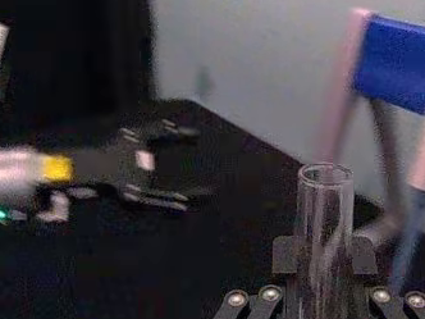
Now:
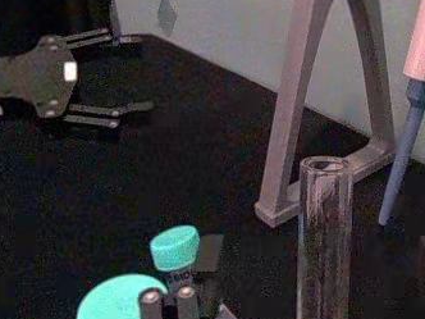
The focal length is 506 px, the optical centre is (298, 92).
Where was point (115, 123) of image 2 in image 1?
[184, 206]
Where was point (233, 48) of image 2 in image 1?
[265, 120]
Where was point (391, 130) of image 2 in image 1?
[403, 208]
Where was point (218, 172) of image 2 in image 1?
[254, 239]
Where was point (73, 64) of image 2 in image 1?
[149, 154]
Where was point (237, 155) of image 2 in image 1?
[270, 223]
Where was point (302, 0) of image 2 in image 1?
[333, 109]
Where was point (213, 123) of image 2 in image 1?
[248, 192]
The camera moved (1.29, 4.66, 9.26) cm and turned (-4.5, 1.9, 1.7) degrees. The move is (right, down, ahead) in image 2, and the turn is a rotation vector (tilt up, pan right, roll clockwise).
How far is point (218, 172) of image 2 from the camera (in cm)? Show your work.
Same point in image 1: (254, 239)
Lens distortion: small
Without the rotation = (254, 239) rotated by (4.5, -1.9, -1.7) degrees = (242, 199)
Shift in y = 199 - 172 = 27 px
Pixels from centre = 199 - 92 = 107 px
Depth = (focal length * move down - pixels from centre * move ahead) / shift = (506 * 4.66 - 107 * 9.26) / 27 = (2357.96 - 990.82) / 27 = 1367.14 / 27 = 50.6 cm
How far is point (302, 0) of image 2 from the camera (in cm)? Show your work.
Same point in image 1: (333, 109)
Lens distortion: small
Without the rotation = (333, 109) rotated by (4.5, -1.9, -1.7) degrees = (316, 68)
Shift in y = 68 - 0 = 68 px
Pixels from centre = 68 - 92 = -24 px
Depth = (focal length * move down - pixels from centre * move ahead) / shift = (506 * 4.66 - (-24) * 9.26) / 68 = (2357.96 - (-222.24)) / 68 = 2580.2 / 68 = 37.9 cm
